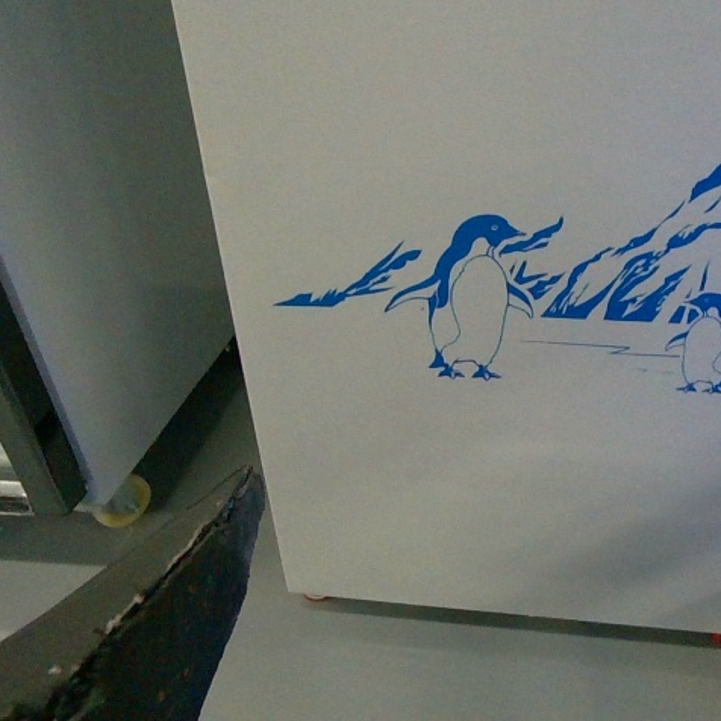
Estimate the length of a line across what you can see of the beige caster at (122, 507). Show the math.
Physical span ≈ 7.0 cm
Edges: (104, 524), (147, 484)
Span in the image = sqrt((147 - 104)^2 + (524 - 484)^2) = 59 px
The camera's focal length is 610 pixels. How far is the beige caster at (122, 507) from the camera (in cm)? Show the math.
Depth = focal length * physical span / span in the image = 610 * 7.0 / 59 = 72.4 cm
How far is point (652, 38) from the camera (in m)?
0.326
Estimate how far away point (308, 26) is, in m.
0.341
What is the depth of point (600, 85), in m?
0.340
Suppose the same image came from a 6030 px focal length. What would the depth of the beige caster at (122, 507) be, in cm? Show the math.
Depth = focal length * physical span / span in the image = 6030 * 7.0 / 59 = 715.4 cm
